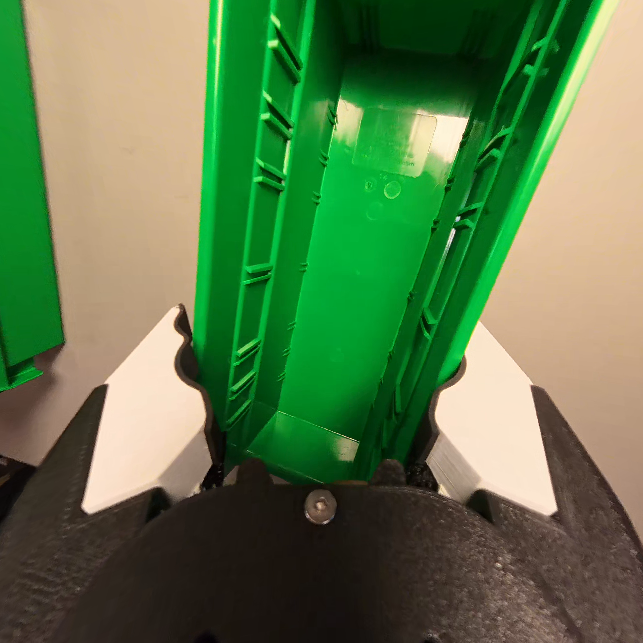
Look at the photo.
Can you see whether pixel <532, 143> or pixel <170, 542> is farther from the camera?

pixel <532, 143>

Tell which is farther away: pixel <288, 276> or pixel <218, 106>.

pixel <288, 276>

I need to know: is pixel <165, 448> nearer the camera than pixel <240, 180> is? Reply YES or NO.

YES

Please tell me the depth of pixel <436, 74> as seen from the camera. Report lengths in centimetres. Round it.

14 cm

